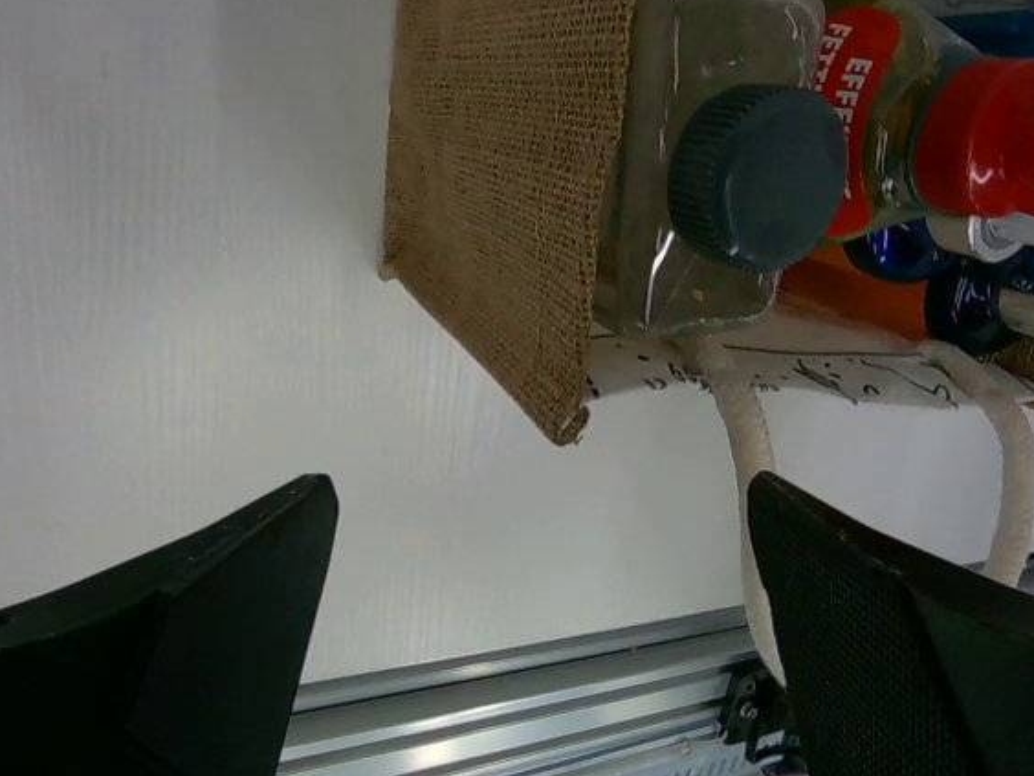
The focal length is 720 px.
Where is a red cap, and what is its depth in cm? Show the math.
Pixel: (1011, 142)
Opposite edges: (1011, 59), (1011, 211)
Size in pixels = 211 - 59 = 152 px
Physical size ≈ 2.9 cm
Distance = focal length * physical size / size in pixels = 720 * 2.9 / 152 = 13.7 cm
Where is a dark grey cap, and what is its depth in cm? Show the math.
Pixel: (759, 160)
Opposite edges: (742, 267), (772, 86)
Size in pixels = sqrt((772 - 742)^2 + (267 - 86)^2) = 183 px
Physical size ≈ 3.3 cm
Distance = focal length * physical size / size in pixels = 720 * 3.3 / 183 = 13.0 cm
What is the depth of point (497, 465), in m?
0.354
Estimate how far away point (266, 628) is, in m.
0.113
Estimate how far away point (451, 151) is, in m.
0.217
